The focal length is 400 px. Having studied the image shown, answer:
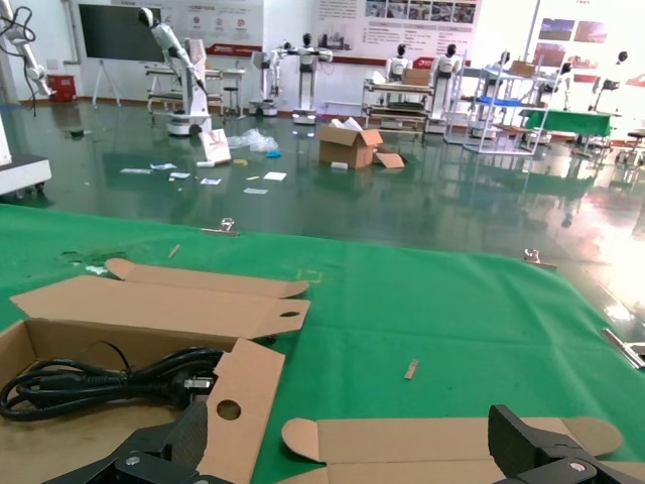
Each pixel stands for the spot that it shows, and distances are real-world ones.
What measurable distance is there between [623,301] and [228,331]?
2.478 metres

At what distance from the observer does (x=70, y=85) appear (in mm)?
5653

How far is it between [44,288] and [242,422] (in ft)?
1.100

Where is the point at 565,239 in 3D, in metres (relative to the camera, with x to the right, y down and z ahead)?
(1.811, -0.038, 2.940)

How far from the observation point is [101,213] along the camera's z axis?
8.861 feet

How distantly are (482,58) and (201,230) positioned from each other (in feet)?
19.382

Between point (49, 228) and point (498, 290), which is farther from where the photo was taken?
point (49, 228)

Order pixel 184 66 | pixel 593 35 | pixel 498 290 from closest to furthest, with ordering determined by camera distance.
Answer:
pixel 498 290
pixel 184 66
pixel 593 35

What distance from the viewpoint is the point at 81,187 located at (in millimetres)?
3095

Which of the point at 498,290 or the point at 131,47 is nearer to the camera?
the point at 498,290

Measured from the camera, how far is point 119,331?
395 mm

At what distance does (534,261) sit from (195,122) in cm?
479.5

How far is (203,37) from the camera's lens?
19.028 ft

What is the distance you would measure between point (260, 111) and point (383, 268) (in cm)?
588.4

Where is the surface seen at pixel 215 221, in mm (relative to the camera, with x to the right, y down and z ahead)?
(-762, -162, 2752)

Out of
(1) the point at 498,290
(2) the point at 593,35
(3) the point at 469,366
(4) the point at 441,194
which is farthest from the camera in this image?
(2) the point at 593,35

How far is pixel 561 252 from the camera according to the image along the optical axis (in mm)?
2736

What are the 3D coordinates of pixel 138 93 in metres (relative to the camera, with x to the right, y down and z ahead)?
(-2.756, -2.241, 5.802)

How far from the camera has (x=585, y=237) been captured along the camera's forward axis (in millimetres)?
2999

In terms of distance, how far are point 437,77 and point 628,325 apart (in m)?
4.505

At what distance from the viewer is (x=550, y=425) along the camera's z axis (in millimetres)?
391

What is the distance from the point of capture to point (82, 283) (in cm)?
51.6

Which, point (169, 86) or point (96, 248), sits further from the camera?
point (169, 86)
